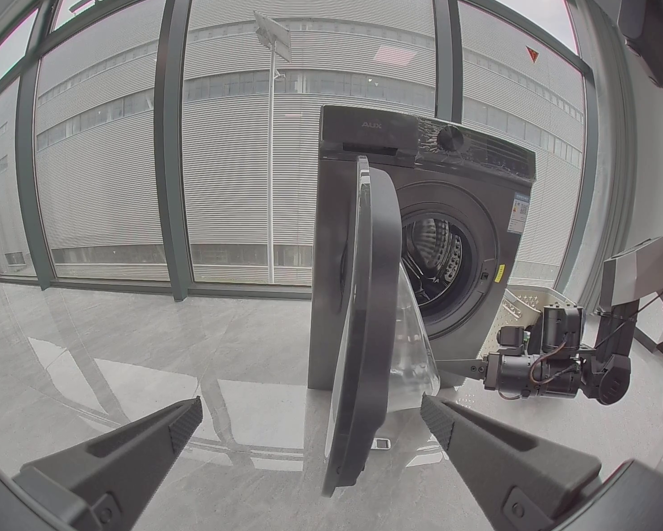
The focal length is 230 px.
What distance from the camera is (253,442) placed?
0.527 meters

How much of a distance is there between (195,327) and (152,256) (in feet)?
2.179

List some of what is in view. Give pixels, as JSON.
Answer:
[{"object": "open door", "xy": [360, 325]}]

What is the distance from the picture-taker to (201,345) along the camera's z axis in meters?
0.881

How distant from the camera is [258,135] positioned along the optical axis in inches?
43.72

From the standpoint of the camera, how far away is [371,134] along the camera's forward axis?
467 mm

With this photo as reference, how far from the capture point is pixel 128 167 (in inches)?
40.80

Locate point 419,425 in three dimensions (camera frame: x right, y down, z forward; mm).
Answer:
(296, 505, 631)

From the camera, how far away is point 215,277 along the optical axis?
53.60 inches

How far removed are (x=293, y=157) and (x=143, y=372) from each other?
48.03 inches

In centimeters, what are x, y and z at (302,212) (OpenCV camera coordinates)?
(-16.0, -29.5, 127.5)

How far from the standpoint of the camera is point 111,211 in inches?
43.67

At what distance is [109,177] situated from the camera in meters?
1.032

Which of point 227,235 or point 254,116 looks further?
point 227,235

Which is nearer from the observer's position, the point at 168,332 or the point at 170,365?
the point at 170,365

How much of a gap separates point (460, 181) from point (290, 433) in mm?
813

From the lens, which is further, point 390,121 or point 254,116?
point 254,116

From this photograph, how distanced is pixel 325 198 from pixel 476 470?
1.696 feet
